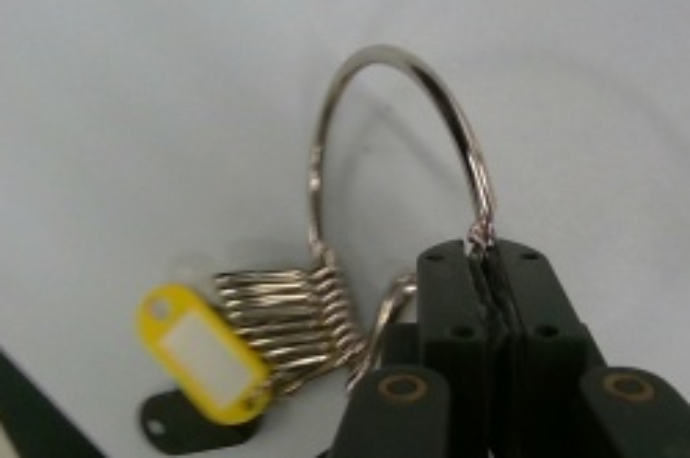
Can you estimate how far the yellow key tag @ column 200, row 351 is from the dark tag @ column 175, row 426 (cm)? Round it. Spell it out. Three centimetres
i need the depth for the yellow key tag @ column 200, row 351
(in cm) Round it. Spell it out. Eighteen centimetres
Please tell me how long the yellow key tag @ column 200, row 351 is. (in cm) Round it. Spell it out. Five centimetres
Give me the depth of the dark tag @ column 175, row 426. (in cm) Round it. Spell it out. Twenty centimetres
